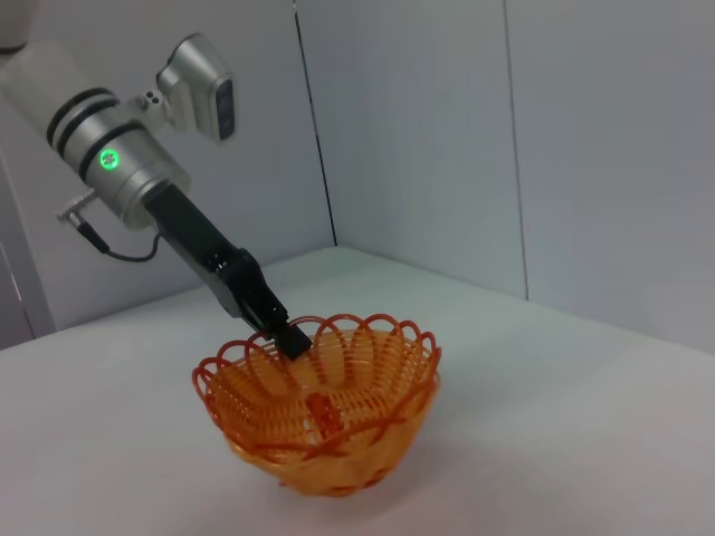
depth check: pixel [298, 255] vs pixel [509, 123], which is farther Pixel [298, 255]
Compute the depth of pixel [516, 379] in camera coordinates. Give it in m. 0.528 m
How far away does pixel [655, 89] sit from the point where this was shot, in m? 0.497 m
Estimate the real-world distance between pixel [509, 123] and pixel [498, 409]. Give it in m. 0.276 m
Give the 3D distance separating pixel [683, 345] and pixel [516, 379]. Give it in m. 0.134 m
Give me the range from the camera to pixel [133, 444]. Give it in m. 0.530 m
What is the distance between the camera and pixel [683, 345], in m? 0.536 m
